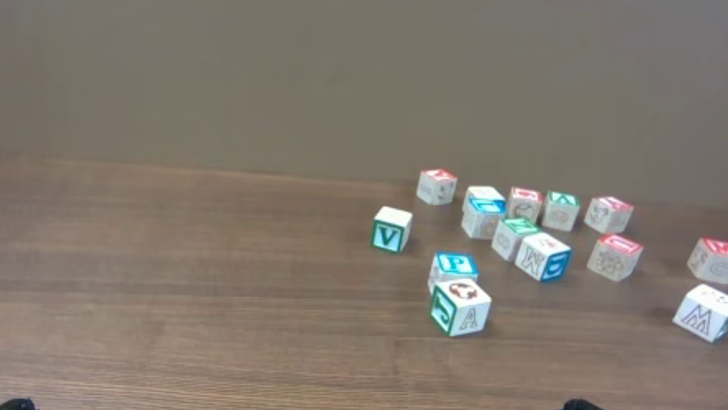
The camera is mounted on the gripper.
Is the gap between the camera and the surface at (138, 366) smaller than 6 inches? Answer yes or no.
No
Is the gap between the camera and the surface at (238, 330) smaller than 23 inches? Answer yes or no.
Yes
Is the gap between the camera and the surface at (512, 38) smaller than 50 inches? Answer yes or no.
Yes
Is the gap between the camera and the surface at (451, 143) smaller than 50 inches? Answer yes or no.
Yes
Is the gap between the camera and the surface at (428, 35) smaller than 10 inches? Answer yes or no.
No
Is the gap between the camera and the surface at (335, 281) smaller than 10 inches? Answer yes or no.
No
Less than 6 inches from the camera: is that where the surface at (568, 389) is? Answer yes or no.
No
